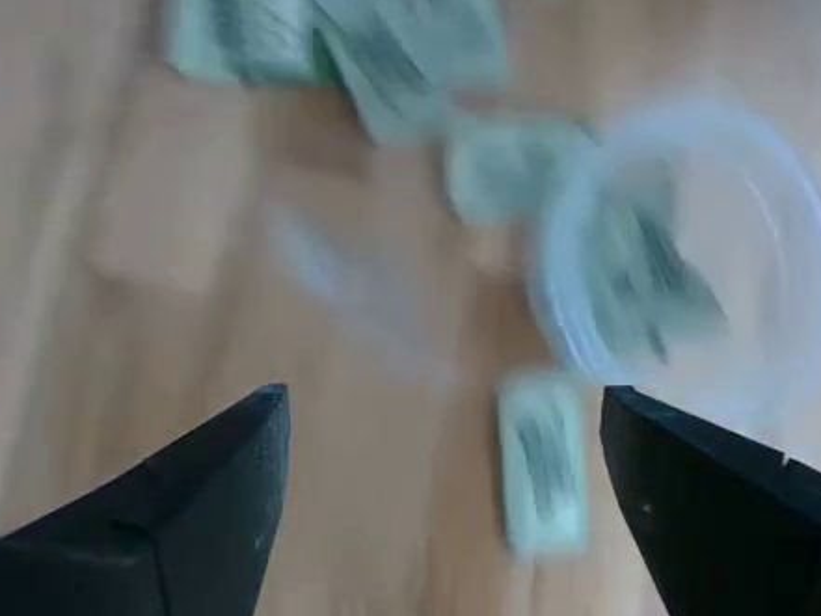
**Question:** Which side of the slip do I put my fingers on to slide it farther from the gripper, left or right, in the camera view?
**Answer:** left

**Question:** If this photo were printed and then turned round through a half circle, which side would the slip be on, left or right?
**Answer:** left

